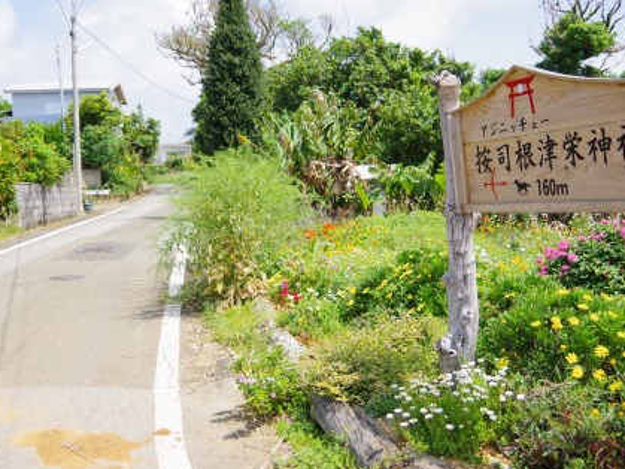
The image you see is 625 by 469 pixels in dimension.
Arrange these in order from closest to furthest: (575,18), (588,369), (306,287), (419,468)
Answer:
(419,468)
(588,369)
(306,287)
(575,18)

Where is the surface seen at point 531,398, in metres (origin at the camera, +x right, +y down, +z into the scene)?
(1.36, 1.01, 4.02)

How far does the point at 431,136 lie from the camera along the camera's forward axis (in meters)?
17.5

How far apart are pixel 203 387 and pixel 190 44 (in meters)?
35.7

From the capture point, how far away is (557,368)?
165 inches

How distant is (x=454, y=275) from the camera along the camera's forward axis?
185 inches

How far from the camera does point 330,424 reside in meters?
4.43

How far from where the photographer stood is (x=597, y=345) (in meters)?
4.15

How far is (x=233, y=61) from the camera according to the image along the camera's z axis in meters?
21.6

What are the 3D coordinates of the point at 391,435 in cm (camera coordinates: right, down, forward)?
(50, 126, 406)

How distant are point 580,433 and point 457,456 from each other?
2.29 ft

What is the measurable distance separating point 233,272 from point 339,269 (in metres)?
1.34

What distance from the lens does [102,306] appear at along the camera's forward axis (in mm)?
8519

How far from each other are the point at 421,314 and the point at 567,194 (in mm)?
2450

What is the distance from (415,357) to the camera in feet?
16.3

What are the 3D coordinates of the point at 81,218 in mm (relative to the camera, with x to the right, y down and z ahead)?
(-7981, -546, 21745)

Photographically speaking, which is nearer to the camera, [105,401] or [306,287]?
[105,401]

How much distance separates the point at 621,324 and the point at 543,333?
0.48 meters

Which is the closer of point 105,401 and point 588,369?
point 588,369

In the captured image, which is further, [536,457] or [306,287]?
[306,287]

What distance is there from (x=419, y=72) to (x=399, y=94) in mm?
4372

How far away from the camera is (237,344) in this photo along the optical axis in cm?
661

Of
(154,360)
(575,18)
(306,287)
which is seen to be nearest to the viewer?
(154,360)
